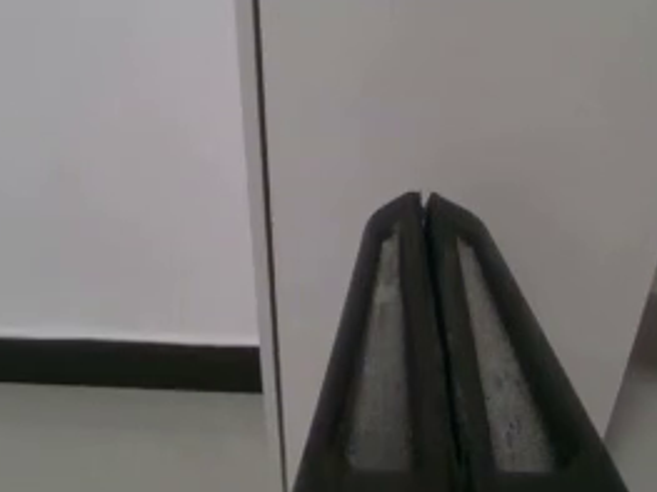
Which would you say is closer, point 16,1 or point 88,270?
point 16,1

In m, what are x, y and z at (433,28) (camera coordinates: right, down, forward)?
(0.058, -0.119, 0.449)

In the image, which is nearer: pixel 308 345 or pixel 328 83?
pixel 328 83

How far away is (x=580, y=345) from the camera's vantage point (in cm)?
59.5

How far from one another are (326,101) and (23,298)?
639 mm

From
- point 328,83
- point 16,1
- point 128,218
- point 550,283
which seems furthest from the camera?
point 128,218

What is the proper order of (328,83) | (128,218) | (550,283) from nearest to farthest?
(328,83) < (550,283) < (128,218)

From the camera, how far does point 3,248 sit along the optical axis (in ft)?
3.078

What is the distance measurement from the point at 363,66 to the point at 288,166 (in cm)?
7.8

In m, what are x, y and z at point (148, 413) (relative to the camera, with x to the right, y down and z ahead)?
(-0.221, 0.206, 1.012)

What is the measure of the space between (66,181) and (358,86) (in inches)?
19.98

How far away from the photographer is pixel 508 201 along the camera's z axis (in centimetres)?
51.6

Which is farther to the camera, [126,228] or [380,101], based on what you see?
[126,228]

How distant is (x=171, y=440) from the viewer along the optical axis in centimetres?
98.0

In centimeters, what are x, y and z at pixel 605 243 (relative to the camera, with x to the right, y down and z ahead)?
(18.4, -0.2, 53.7)

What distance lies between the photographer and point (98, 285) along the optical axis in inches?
37.93

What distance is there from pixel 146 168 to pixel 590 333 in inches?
19.48

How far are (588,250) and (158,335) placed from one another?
609 mm

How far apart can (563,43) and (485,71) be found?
0.045 metres

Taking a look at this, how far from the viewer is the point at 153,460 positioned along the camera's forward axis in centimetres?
95.9

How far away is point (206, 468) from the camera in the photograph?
95.2cm

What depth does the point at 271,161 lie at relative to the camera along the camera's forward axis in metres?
0.496

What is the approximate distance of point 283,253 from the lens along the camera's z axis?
539mm
